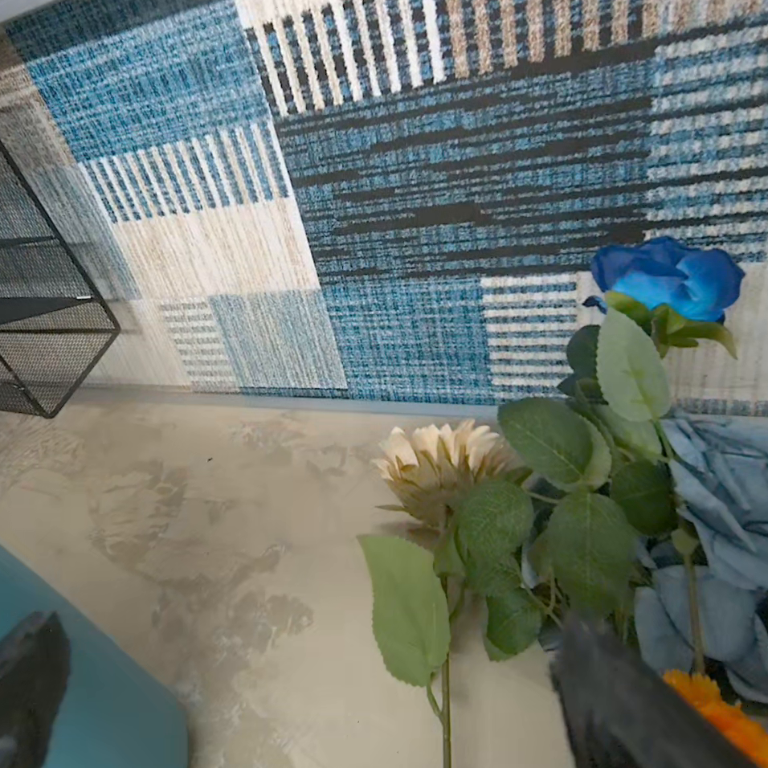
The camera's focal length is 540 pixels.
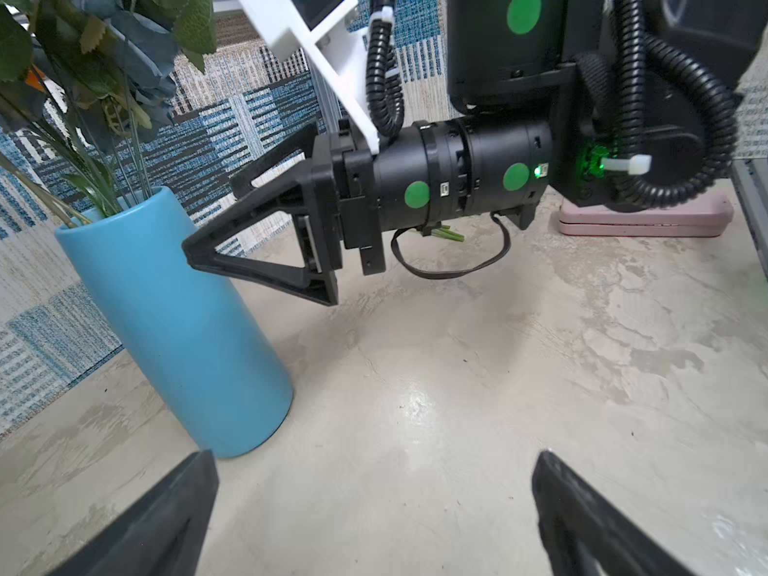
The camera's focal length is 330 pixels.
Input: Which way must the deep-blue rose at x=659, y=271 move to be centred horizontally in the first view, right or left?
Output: Left
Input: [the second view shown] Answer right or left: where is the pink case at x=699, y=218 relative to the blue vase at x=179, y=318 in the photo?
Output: Right
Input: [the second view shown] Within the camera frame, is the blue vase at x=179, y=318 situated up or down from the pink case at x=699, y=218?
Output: Down
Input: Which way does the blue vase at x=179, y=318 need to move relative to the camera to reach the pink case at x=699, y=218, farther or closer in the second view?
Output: Farther
